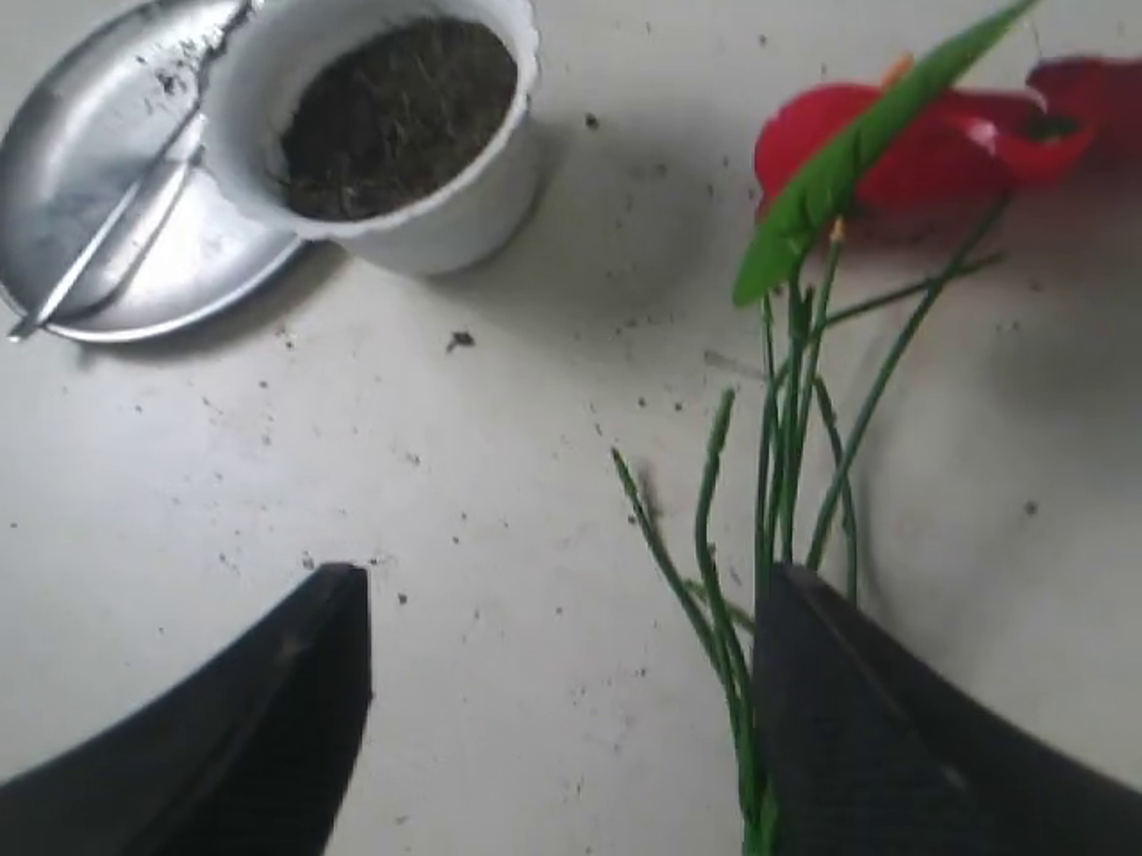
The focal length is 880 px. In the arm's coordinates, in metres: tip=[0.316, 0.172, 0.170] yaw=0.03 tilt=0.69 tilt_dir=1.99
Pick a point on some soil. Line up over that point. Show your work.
Soil: pixel (389, 123)
Going straight down, the gripper lands at: (718, 634)
Gap right in the picture ≈ -0.116 m
Gap up in the picture ≈ 0.189 m
Picture right, in the arm's axes = (cos(yaw), sin(yaw)) = (cos(0.03), sin(0.03)) = (1.000, 0.030)
Picture up, in the arm's axes = (-sin(yaw), cos(yaw)) = (-0.030, 1.000)
Move = gap right × picture right + gap up × picture up = -0.116 × (1.000, 0.030) + 0.189 × (-0.030, 1.000) = (-0.122, 0.186) m
Target = tip + move = (0.316, 0.172) + (-0.122, 0.186) = (0.194, 0.358) m
Length of the move = √((-0.122)² + 0.186²) = 0.222 m
Lined up to begin with (within 0.02 m)? 0.222 ≥ 0.02, so no
